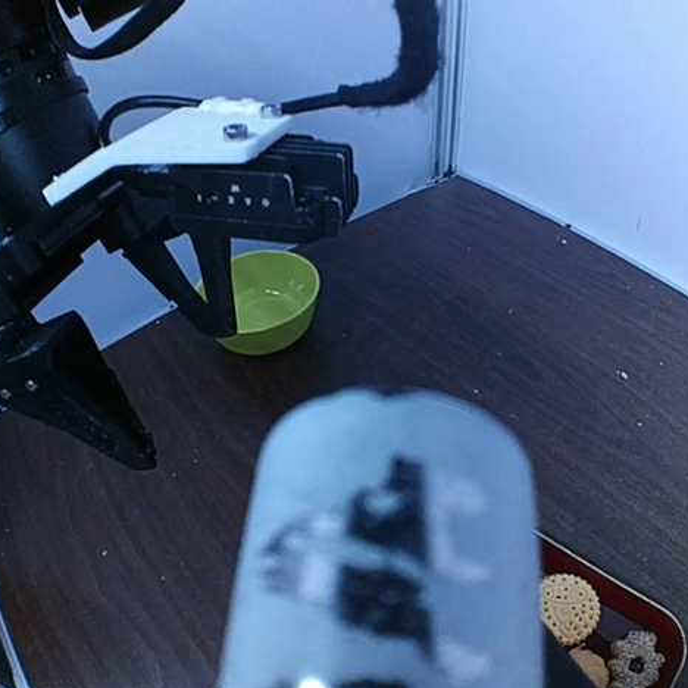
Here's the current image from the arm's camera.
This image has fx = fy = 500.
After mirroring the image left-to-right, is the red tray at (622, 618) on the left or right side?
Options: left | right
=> left
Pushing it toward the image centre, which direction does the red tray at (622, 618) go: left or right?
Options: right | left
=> left
